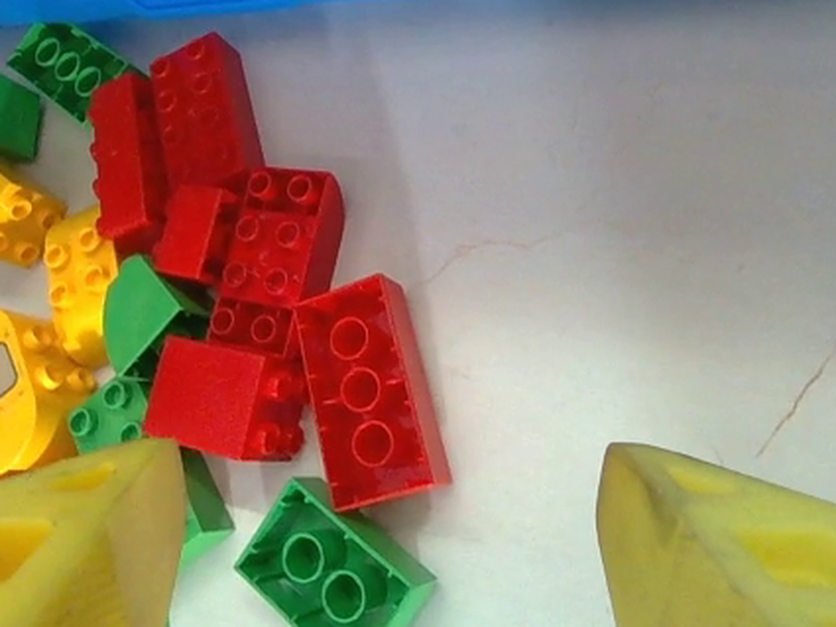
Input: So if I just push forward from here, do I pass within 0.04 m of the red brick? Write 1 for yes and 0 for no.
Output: 0
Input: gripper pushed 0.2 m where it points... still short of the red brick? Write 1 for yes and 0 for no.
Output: 0
